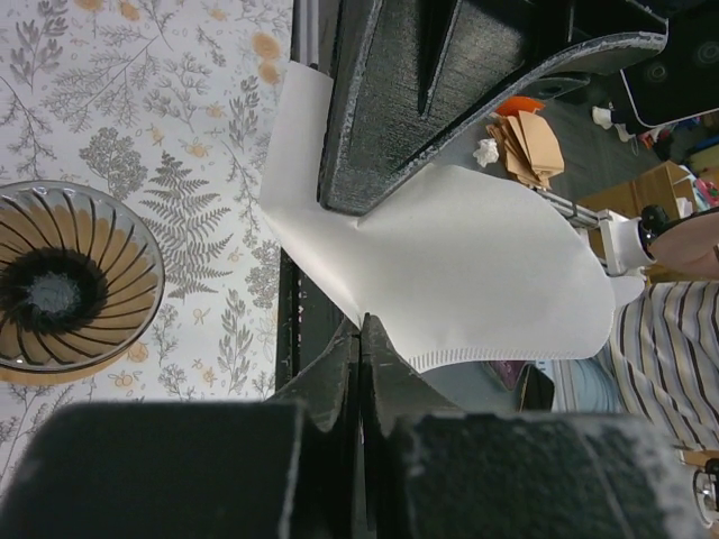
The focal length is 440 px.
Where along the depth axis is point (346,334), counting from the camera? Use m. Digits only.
0.128
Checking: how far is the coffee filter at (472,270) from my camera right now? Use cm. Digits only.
16.1
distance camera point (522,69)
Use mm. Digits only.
127
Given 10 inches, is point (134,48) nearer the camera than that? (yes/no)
no
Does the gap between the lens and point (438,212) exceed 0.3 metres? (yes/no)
no
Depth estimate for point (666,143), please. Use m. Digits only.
4.018
